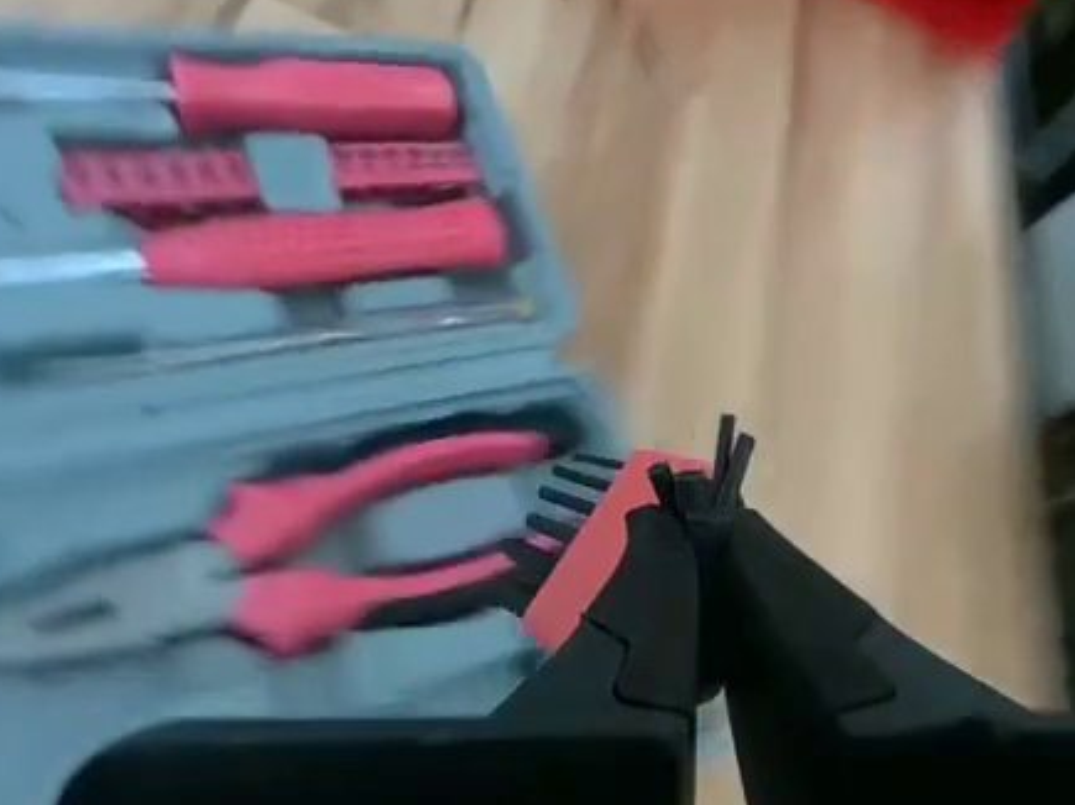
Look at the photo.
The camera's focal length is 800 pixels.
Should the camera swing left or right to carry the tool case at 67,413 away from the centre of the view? right
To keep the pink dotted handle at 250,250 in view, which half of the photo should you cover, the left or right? right
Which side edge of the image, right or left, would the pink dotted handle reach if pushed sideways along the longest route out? right
